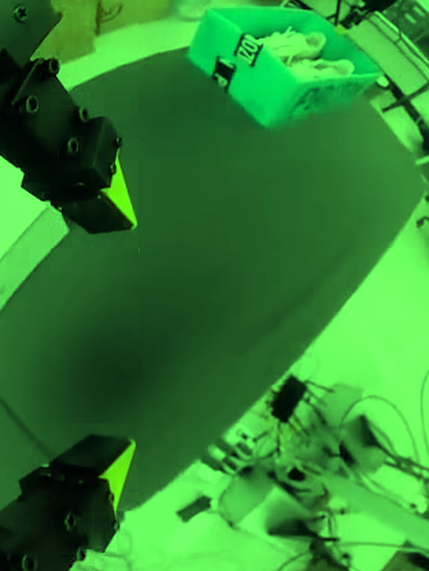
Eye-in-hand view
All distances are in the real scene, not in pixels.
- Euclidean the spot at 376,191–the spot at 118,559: 183.6 centimetres
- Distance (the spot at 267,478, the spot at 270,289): 87.1 centimetres
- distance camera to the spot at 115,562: 87.7 centimetres
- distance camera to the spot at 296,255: 52.0 centimetres
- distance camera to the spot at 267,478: 93.6 centimetres
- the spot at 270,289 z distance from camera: 49.3 centimetres
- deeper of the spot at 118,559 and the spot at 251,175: the spot at 118,559
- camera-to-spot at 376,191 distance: 62.8 centimetres
